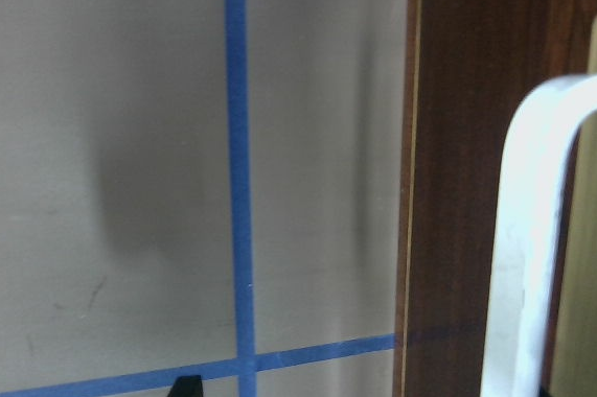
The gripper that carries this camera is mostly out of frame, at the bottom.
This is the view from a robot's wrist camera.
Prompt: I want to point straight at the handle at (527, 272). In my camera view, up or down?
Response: It's up.

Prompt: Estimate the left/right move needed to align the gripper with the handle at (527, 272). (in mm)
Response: About 43 millimetres right, I think.

